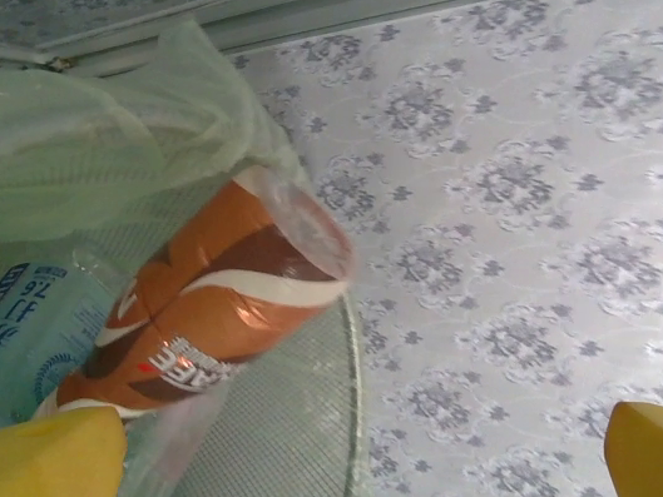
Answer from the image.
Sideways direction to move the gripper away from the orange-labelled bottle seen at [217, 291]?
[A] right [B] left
[A]
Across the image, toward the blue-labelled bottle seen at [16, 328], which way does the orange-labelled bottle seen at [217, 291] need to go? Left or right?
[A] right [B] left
[B]
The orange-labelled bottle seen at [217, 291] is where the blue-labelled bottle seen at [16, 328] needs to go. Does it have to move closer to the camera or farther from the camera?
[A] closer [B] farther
[A]
